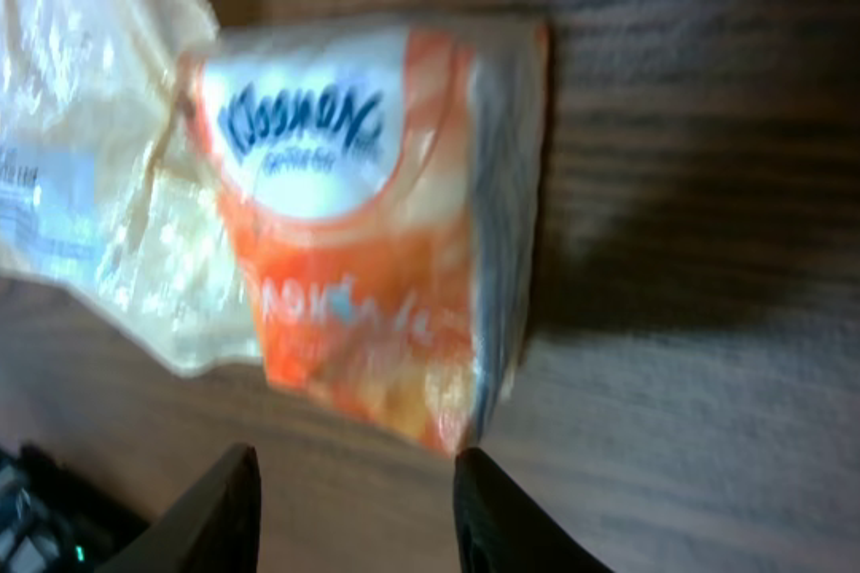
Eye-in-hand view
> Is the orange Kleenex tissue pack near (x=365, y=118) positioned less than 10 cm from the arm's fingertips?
Yes.
